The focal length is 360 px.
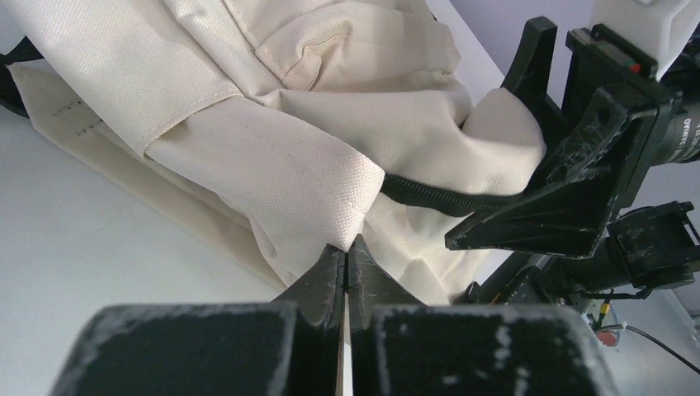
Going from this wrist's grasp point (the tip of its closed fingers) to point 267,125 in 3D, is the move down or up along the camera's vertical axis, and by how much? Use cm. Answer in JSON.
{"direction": "up", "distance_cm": 4.7}

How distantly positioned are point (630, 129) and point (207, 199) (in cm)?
25.7

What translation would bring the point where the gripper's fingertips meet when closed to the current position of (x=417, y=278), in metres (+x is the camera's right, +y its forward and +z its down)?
(0.047, 0.099, 0.038)

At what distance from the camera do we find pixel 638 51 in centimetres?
16.3

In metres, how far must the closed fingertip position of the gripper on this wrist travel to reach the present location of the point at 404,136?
0.053

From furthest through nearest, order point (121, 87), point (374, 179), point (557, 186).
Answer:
point (557, 186), point (121, 87), point (374, 179)

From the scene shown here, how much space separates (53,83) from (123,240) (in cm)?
12.3

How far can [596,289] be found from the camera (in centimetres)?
45.4

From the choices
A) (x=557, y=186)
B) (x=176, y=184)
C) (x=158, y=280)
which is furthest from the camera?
(x=176, y=184)

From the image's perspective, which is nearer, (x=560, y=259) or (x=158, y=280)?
(x=158, y=280)

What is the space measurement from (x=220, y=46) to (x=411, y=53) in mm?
130

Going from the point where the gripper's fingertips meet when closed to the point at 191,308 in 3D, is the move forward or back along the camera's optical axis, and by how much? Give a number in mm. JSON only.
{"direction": "back", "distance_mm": 115}

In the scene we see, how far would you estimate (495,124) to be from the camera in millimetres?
181

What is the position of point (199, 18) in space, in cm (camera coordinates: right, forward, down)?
(-7.3, 16.8, -8.7)

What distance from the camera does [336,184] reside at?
0.124 meters

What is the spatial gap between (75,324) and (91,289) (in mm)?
20

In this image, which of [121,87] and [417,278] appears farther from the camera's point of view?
[417,278]

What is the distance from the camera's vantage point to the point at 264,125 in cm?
14.2

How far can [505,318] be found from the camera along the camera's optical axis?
1.32 inches

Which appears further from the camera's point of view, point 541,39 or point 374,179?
point 541,39

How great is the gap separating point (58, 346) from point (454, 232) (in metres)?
0.225

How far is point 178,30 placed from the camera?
0.167 metres

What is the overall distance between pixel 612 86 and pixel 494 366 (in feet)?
0.565

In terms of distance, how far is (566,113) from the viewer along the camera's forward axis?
0.209 m

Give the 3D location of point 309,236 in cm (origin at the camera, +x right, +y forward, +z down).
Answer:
(-1.6, 13.1, 1.4)

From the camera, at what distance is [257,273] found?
0.857ft

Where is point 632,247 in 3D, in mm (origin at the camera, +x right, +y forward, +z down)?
(322, 402, 55)
